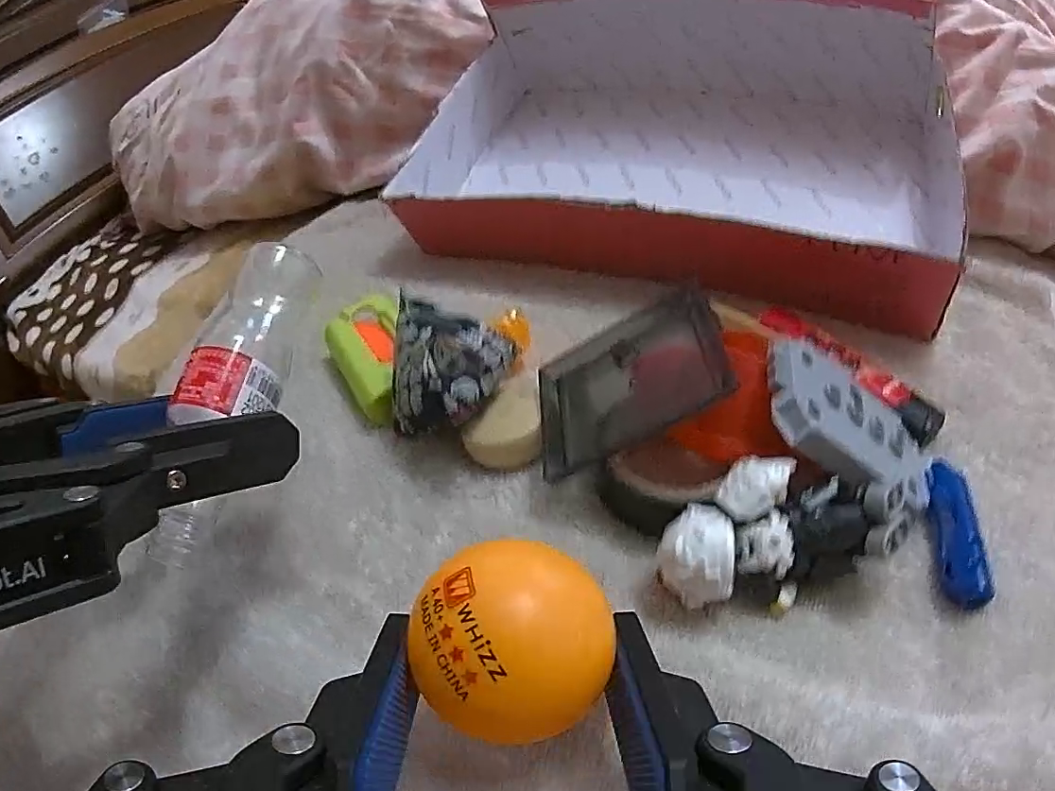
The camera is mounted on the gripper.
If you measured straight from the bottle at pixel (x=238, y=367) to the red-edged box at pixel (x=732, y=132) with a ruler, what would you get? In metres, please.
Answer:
0.292 metres
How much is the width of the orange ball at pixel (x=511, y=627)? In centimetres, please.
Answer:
3.8 centimetres
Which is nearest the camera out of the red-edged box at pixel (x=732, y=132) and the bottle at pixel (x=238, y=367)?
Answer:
the bottle
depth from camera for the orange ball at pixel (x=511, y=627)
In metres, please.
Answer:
0.096 metres
